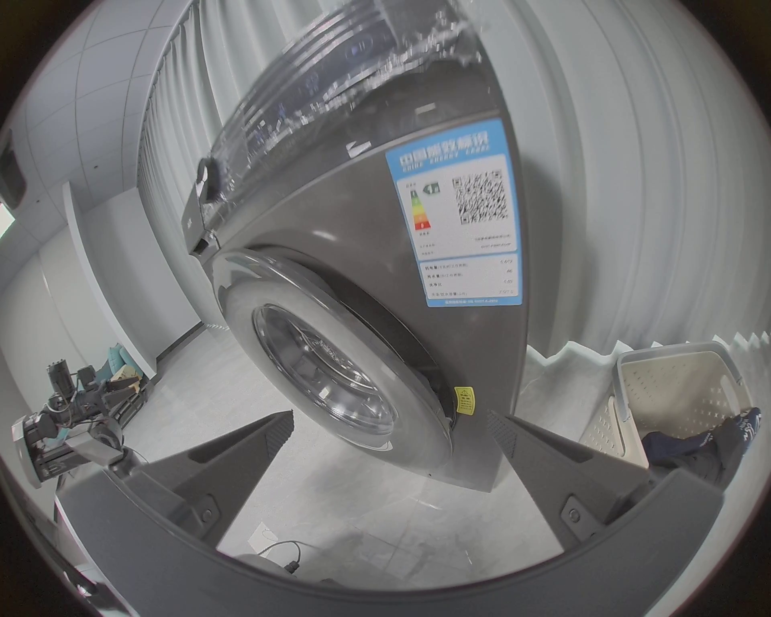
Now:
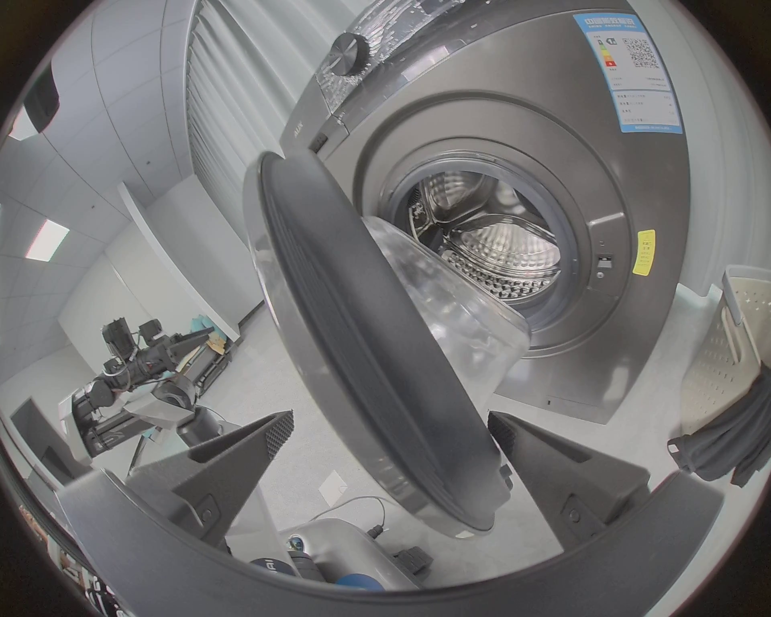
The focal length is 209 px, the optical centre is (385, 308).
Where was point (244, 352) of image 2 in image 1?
[160, 392]
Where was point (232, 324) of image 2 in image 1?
[149, 359]
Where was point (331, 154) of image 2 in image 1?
[208, 261]
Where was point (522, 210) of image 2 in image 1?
hidden
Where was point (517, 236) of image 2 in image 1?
hidden
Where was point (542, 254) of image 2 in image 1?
hidden
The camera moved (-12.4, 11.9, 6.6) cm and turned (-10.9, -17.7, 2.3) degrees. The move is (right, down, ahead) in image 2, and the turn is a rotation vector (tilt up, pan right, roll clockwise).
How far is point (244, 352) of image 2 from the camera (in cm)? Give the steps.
In image 1: (160, 392)
Lens distortion: too large to triangulate
Depth ≈ 197.1 cm
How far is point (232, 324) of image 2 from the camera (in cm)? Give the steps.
In image 1: (149, 359)
Lens distortion: too large to triangulate
Depth ≈ 234.7 cm
